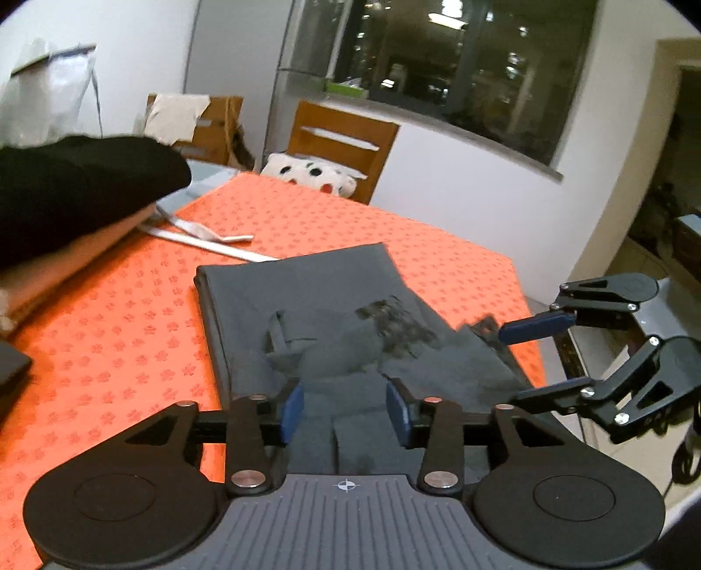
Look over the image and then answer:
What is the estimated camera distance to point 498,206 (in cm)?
174.6

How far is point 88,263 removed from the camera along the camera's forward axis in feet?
0.996

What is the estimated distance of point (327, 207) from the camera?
55.1cm

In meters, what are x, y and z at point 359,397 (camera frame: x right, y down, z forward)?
(0.008, 0.064, 0.229)

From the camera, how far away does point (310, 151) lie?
1.165 m

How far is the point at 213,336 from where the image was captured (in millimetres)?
242

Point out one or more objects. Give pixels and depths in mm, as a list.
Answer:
- orange flower-printed tablecloth [132,333]: 251 mm

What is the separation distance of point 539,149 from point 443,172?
0.621 metres

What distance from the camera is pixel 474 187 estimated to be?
172.3cm

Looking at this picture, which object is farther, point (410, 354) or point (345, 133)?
point (345, 133)

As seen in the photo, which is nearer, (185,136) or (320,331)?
(320,331)

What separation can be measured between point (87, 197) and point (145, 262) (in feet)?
0.363

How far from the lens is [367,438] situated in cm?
20.2

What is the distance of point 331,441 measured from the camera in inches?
7.78

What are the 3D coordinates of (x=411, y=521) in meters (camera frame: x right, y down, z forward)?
(0.011, 0.037, 0.047)

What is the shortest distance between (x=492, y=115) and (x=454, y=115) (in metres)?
0.226

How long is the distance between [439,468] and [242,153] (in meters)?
1.181
